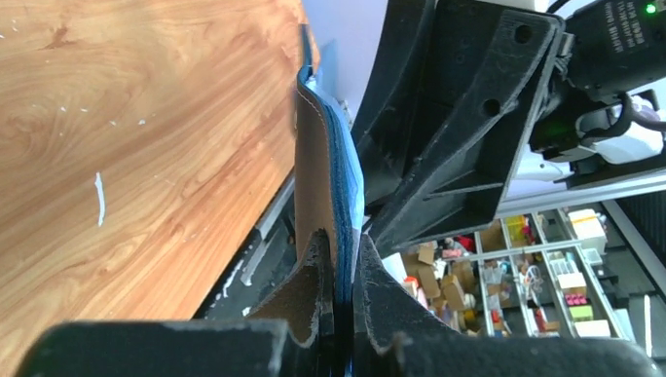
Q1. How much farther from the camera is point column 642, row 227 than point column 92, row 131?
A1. 424.2 cm behind.

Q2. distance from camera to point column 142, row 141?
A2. Point column 142, row 141 sits about 30.6 cm away.

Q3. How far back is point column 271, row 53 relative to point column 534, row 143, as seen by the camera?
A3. My estimate is 23.7 cm.

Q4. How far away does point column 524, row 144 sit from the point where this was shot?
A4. Somewhere near 19.9 cm.

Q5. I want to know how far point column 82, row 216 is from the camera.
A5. That's 25.0 cm.

